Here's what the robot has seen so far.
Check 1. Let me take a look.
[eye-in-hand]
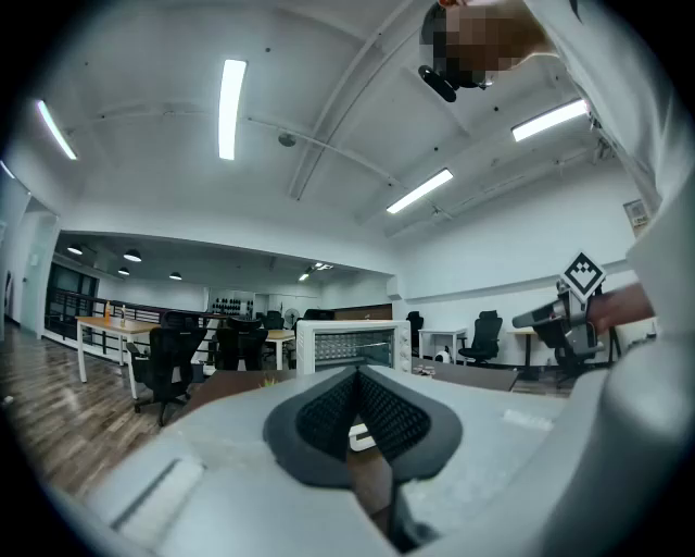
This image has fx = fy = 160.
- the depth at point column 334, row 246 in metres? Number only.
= 3.29
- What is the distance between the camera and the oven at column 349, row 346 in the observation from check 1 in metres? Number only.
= 0.77
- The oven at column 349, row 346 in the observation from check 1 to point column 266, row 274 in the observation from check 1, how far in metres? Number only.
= 4.30
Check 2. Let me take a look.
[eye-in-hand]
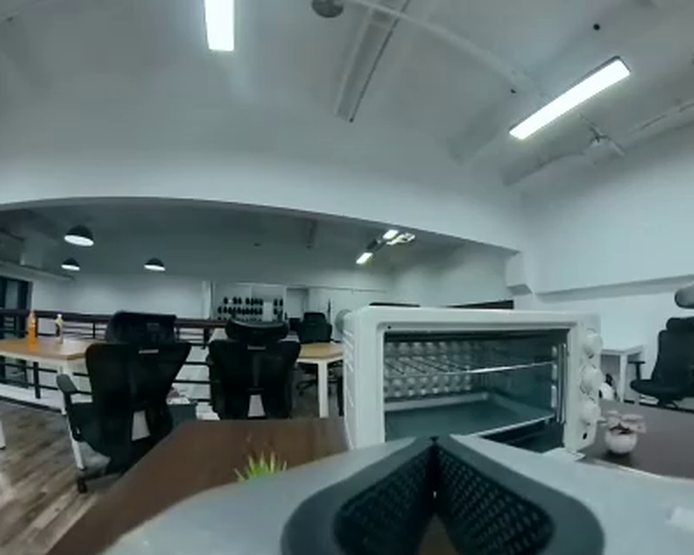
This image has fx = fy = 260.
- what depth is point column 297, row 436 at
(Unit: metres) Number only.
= 0.58
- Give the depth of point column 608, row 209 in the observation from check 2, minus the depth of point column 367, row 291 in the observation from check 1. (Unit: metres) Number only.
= -2.98
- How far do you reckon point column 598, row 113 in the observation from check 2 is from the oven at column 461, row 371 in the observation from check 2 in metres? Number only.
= 3.18
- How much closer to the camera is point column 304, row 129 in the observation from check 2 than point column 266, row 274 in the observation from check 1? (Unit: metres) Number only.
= 1.52
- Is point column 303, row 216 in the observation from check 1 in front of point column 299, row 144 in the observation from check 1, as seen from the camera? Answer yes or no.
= no
